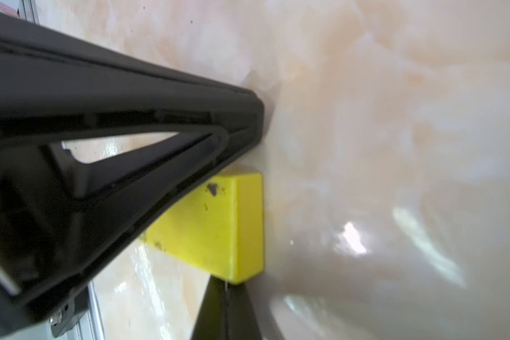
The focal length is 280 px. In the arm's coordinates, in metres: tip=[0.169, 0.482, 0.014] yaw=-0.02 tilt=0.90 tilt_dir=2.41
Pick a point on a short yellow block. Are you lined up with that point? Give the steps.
Short yellow block: at (210, 230)
Spot straight below the gripper: (236, 289)
Gap right in the picture ≈ 0.004 m
Gap up in the picture ≈ 0.021 m
Picture right, in the arm's axes = (cos(yaw), sin(yaw)) = (cos(-0.02), sin(-0.02)) = (1.000, -0.020)
Picture up, in the arm's axes = (-sin(yaw), cos(yaw)) = (0.020, 1.000)
Move = gap right × picture right + gap up × picture up = 0.004 × (1.000, -0.020) + 0.021 × (0.020, 1.000) = (0.004, 0.021) m
New position = tip + move = (0.169, 0.482) + (0.004, 0.021) = (0.173, 0.503) m
Distance to move = √(0.004² + 0.021²) = 0.021 m
Lined up (within 0.02 m)? 0.021 ≥ 0.02, so no
